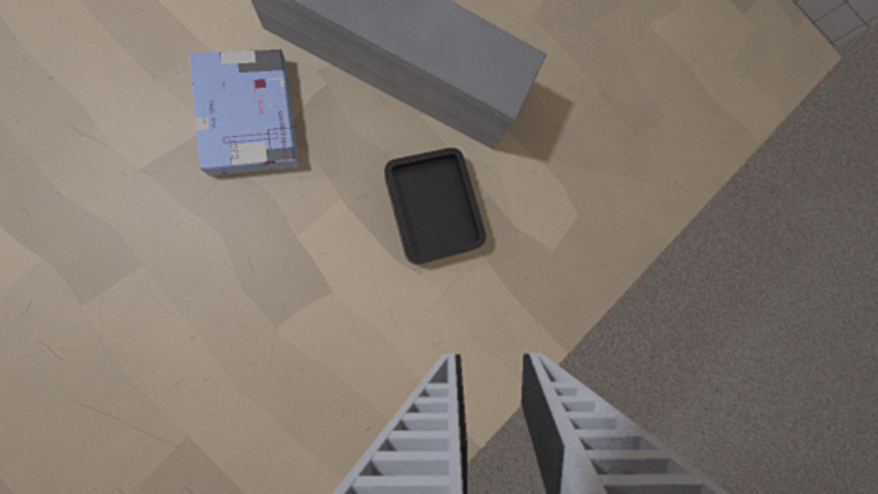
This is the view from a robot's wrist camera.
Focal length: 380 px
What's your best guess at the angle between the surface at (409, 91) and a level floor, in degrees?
90
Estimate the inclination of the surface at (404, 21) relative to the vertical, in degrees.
90
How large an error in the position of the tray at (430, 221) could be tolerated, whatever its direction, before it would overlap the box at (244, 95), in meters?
0.055
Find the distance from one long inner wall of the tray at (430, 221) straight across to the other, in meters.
0.045
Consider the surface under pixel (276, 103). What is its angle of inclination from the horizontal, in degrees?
0
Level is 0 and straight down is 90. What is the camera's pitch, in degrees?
78
